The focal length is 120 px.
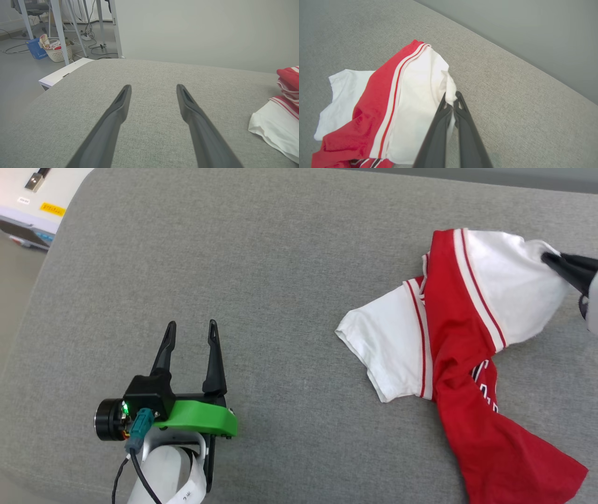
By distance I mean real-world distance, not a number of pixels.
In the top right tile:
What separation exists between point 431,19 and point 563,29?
349 millimetres

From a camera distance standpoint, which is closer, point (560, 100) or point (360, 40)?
point (560, 100)

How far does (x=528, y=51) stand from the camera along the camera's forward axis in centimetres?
40.6

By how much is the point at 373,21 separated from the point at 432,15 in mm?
148

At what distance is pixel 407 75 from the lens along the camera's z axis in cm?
14.6

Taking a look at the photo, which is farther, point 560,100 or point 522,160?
point 560,100

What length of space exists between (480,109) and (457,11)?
0.45 m

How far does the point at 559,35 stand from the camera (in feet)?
0.99

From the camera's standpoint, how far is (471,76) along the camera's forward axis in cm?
22.8

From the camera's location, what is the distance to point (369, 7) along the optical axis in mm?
301

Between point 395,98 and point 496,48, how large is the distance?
23.7 cm

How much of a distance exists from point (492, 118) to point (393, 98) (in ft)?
0.53

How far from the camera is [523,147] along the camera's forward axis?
18.2 cm

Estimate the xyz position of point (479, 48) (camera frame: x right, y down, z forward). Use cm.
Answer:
(7.1, -7.9, 26.0)

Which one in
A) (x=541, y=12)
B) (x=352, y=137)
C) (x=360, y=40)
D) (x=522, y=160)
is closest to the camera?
(x=352, y=137)

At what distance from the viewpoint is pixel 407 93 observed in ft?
0.45

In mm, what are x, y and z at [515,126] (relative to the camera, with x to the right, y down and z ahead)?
(115, 74, 194)

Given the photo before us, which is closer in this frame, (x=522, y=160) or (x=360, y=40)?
(x=522, y=160)

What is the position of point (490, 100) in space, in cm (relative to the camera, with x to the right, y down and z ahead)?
(7.8, 3.1, 21.0)

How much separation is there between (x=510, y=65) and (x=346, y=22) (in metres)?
0.41

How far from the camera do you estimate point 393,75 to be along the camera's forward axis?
0.15m

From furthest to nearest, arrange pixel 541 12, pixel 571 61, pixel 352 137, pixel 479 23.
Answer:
pixel 479 23, pixel 571 61, pixel 541 12, pixel 352 137

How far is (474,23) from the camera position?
47.0cm
